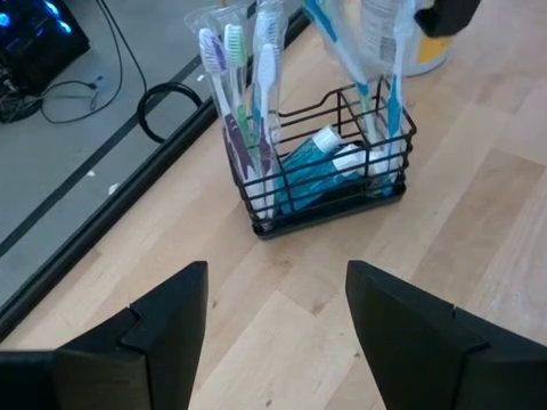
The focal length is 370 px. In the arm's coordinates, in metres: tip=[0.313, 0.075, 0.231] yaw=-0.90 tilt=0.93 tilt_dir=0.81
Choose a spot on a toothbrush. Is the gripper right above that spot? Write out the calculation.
Toothbrush: at (213, 58)
Where the gripper would land: (308, 382)
Gap right in the image ≈ -0.039 m
Gap up in the image ≈ 0.181 m
Image right, in the arm's axes = (cos(yaw), sin(yaw)) = (cos(-0.90), sin(-0.90)) = (0.622, -0.783)
Image up, in the arm's axes = (-sin(yaw), cos(yaw)) = (0.783, 0.622)
Move = gap right × image right + gap up × image up = -0.039 × (0.622, -0.783) + 0.181 × (0.783, 0.622) = (0.117, 0.143) m
New position = tip + move = (0.313, 0.075) + (0.117, 0.143) = (0.430, 0.218) m
Length of the move = √(0.117² + 0.143²) = 0.185 m
Lined up (within 0.02 m)? 0.185 ≥ 0.02, so no
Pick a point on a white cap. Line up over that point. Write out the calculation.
White cap: at (325, 138)
Where the gripper would land: (308, 382)
Gap right in the image ≈ 0.037 m
Gap up in the image ≈ 0.200 m
Image right, in the arm's axes = (cos(yaw), sin(yaw)) = (cos(-0.90), sin(-0.90)) = (0.622, -0.783)
Image up, in the arm's axes = (-sin(yaw), cos(yaw)) = (0.783, 0.622)
Move = gap right × image right + gap up × image up = 0.037 × (0.622, -0.783) + 0.200 × (0.783, 0.622) = (0.180, 0.095) m
New position = tip + move = (0.313, 0.075) + (0.180, 0.095) = (0.493, 0.170) m
Length of the move = √(0.180² + 0.095²) = 0.204 m
Already lined up (within 0.02 m)? 0.204 ≥ 0.02, so no
